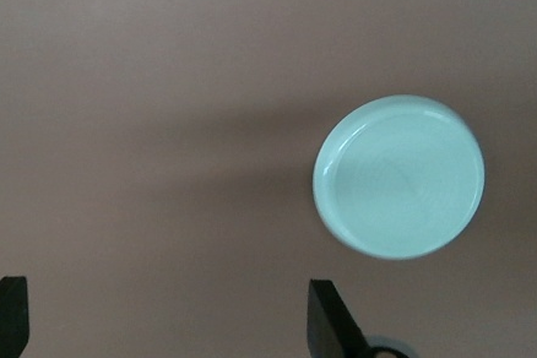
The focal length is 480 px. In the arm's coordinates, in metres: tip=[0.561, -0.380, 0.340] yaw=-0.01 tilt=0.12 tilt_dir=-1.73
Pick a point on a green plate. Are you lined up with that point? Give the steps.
Green plate: at (401, 175)
Going straight down, the gripper lands at: (194, 100)
Error right in the image ≈ 0.215 m
Error up in the image ≈ -0.078 m
Image right, in the arm's axes = (cos(yaw), sin(yaw)) = (cos(-0.01), sin(-0.01)) = (1.000, -0.010)
Image up, in the arm's axes = (-sin(yaw), cos(yaw)) = (0.010, 1.000)
Move = error right × image right + error up × image up = 0.215 × (1.000, -0.010) + (-0.078) × (0.010, 1.000) = (0.214, -0.080) m
Target = tip + move = (0.561, -0.380) + (0.214, -0.080) = (0.775, -0.460) m
Distance to move = √(0.214² + (-0.080)²) = 0.228 m
Lined up (within 0.02 m)? 0.228 ≥ 0.02, so no
